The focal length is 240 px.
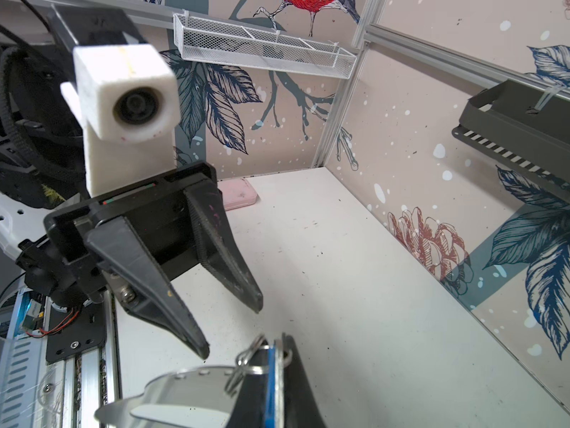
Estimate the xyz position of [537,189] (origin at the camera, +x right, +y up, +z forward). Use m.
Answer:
(0.505, 0.046, 0.502)

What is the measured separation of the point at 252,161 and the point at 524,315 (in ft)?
2.589

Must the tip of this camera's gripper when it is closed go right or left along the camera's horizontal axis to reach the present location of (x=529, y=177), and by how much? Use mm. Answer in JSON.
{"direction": "right", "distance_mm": 394}

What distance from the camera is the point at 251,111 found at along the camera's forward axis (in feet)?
2.333

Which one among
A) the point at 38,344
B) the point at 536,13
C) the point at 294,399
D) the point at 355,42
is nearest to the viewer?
the point at 294,399

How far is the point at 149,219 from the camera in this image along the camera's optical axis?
14.3 centimetres

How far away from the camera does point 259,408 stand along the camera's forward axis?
0.204ft

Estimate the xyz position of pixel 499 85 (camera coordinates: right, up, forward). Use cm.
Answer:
(38.9, 21.9, 45.0)

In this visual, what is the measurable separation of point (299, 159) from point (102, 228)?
0.853 m

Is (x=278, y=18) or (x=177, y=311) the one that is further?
(x=278, y=18)

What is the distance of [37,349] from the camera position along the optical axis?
1.129 ft

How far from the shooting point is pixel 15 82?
0.485 ft

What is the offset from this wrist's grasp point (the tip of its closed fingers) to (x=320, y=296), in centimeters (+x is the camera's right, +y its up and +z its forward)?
(8.2, -11.9, 43.5)

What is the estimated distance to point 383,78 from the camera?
716 mm

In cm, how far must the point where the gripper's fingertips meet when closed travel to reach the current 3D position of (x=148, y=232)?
10.3

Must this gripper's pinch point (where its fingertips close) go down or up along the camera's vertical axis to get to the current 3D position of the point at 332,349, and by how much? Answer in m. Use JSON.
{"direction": "down", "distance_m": 0.188}

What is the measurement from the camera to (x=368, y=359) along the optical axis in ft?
1.510

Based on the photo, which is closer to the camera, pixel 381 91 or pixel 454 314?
pixel 454 314

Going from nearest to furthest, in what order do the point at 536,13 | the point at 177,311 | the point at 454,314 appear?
the point at 177,311 → the point at 536,13 → the point at 454,314

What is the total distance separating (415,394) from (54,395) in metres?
0.561

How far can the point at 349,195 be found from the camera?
32.80 inches

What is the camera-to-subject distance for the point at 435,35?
58.8 cm

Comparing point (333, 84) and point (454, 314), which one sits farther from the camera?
point (333, 84)

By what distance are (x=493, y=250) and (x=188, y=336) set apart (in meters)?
0.703

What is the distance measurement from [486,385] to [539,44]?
61.1cm

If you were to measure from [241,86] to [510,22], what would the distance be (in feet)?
1.926

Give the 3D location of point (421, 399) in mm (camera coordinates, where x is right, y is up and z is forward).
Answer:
(239, -303, 435)
